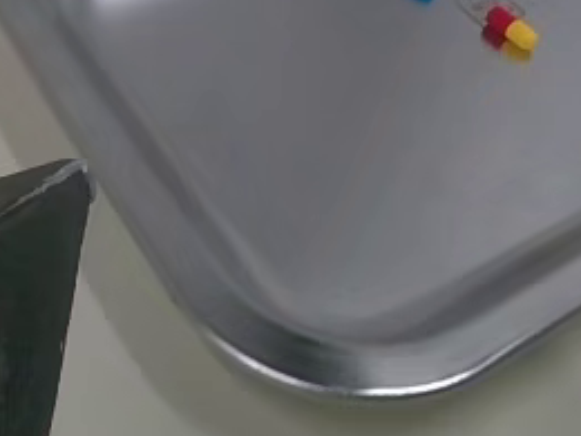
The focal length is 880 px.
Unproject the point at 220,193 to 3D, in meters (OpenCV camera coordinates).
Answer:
(-0.018, -0.007, 0.236)

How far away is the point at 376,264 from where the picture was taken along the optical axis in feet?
0.74

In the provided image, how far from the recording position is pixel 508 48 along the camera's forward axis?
0.29 meters

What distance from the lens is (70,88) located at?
8.72 inches

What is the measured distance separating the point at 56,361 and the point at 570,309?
0.433ft

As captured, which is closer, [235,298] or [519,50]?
[235,298]

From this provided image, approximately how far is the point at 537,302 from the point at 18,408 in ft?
0.45

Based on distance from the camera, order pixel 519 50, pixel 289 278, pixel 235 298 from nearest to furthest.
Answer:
pixel 235 298
pixel 289 278
pixel 519 50

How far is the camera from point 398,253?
229 millimetres

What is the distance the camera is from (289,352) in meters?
0.18

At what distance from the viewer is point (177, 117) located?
0.828ft

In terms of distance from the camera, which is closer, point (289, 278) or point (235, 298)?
point (235, 298)

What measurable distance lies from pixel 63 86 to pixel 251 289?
6.9cm

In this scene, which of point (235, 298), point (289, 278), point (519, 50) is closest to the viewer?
point (235, 298)

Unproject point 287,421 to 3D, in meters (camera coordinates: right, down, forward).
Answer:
(0.000, 0.042, 0.193)

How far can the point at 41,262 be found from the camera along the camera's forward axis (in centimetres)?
8.5

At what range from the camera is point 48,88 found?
0.727 feet

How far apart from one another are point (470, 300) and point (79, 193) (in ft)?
0.46

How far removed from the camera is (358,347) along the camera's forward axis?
0.18m

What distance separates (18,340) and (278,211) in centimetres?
15.6

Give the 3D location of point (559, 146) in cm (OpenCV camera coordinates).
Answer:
(8.0, -2.1, 25.9)

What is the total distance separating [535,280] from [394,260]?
1.54 inches
